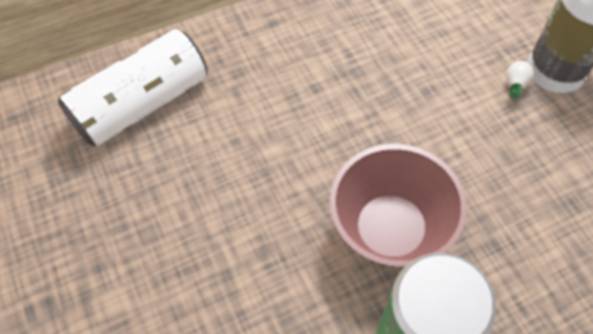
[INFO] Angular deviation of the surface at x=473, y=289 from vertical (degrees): 90 deg
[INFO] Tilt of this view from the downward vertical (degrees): 31 deg
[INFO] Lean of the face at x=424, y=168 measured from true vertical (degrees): 23 deg
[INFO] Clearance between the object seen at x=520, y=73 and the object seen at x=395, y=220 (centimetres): 14.1 cm
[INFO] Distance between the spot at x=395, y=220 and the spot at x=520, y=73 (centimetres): 20.6 cm
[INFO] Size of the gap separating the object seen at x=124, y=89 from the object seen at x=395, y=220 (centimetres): 18.3 cm
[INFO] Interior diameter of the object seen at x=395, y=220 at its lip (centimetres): 10.3 cm
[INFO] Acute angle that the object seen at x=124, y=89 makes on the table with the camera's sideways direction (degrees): 40 deg
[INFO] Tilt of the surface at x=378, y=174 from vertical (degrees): 27 deg
